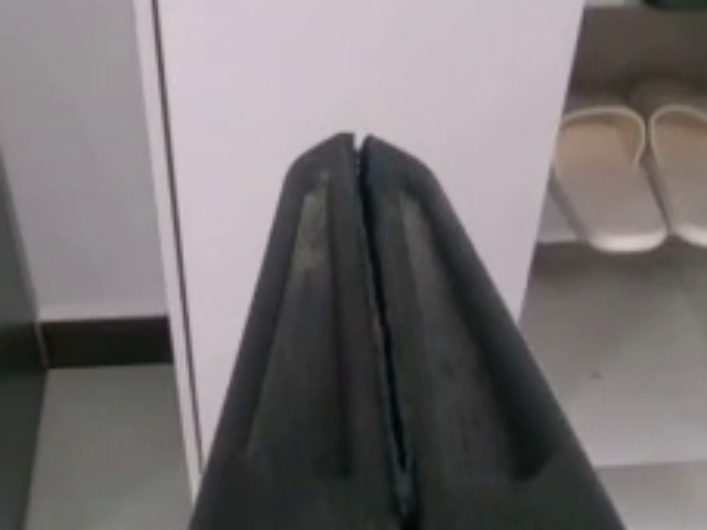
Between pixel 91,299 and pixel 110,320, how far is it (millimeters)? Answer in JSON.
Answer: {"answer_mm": 30}
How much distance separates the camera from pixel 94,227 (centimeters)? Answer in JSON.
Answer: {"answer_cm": 94.0}
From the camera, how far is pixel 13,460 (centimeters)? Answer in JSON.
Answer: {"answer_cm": 87.2}
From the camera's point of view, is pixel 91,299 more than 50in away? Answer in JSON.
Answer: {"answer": false}
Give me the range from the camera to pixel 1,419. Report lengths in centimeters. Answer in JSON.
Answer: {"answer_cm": 83.9}
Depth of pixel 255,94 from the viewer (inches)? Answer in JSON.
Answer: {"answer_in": 21.7}
